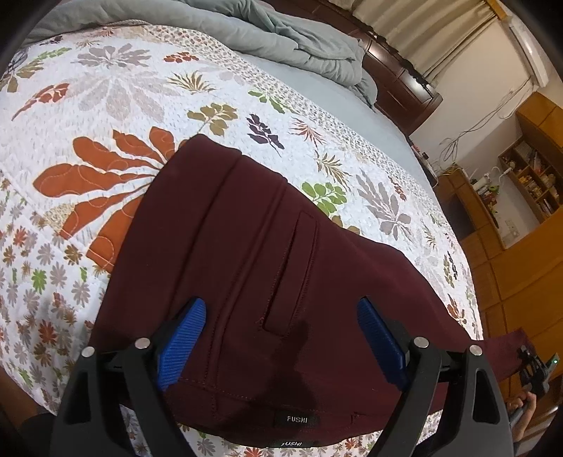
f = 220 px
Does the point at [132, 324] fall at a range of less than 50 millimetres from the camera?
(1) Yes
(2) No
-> 2
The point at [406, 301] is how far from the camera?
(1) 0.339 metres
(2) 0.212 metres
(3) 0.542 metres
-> 2
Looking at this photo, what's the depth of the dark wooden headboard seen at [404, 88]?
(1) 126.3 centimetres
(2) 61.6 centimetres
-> 1
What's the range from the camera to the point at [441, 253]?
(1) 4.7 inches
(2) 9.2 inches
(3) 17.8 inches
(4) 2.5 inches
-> 3
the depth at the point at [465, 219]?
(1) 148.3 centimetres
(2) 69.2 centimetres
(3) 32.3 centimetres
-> 1
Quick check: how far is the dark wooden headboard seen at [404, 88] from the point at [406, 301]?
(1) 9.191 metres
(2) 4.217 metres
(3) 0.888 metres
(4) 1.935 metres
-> 4
